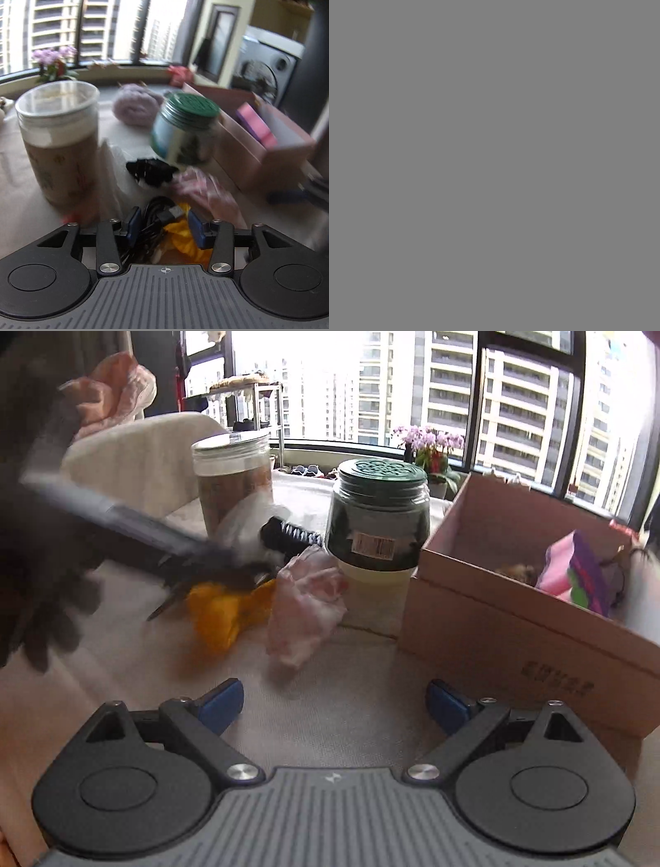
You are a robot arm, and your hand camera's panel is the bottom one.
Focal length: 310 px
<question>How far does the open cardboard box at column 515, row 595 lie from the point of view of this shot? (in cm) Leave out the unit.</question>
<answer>12.7</answer>
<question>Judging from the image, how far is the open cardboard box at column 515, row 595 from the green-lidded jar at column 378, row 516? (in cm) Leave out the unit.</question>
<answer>10.6</answer>
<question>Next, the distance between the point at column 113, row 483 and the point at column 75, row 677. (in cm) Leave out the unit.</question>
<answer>24.2</answer>
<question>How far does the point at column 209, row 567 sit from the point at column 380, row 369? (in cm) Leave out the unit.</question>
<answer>231.1</answer>
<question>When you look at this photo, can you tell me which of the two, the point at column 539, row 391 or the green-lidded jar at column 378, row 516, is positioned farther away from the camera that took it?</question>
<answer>point at column 539, row 391</answer>
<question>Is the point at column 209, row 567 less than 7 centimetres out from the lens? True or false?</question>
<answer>False.</answer>
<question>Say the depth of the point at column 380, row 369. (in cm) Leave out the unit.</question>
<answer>169.7</answer>
